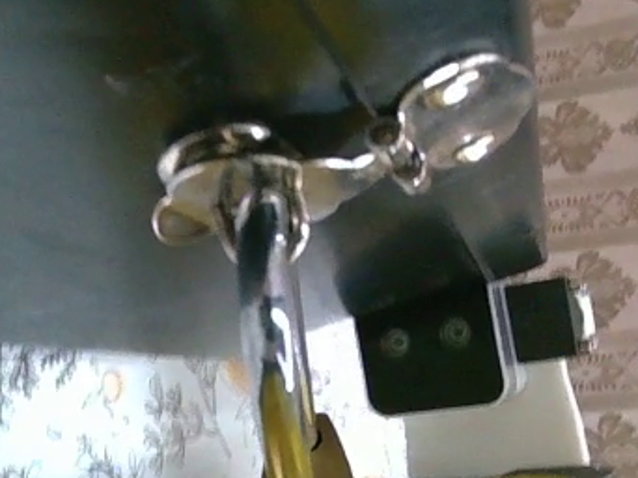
Which is the more distant of the spot at (249, 463) and the spot at (627, 99)?
My answer is the spot at (627, 99).
How far is the spot at (571, 122) from where the picture was taken?
Around 671 mm.
Does the spot at (564, 183) or the spot at (327, 342) sit farther from the camera?
The spot at (564, 183) is more distant.
Work out how far the spot at (618, 144) is from the camera's viewpoint.
It's roughly 655 mm from the lens.
I'd like the distance from the camera to the spot at (612, 424).
I'd say 614 mm.
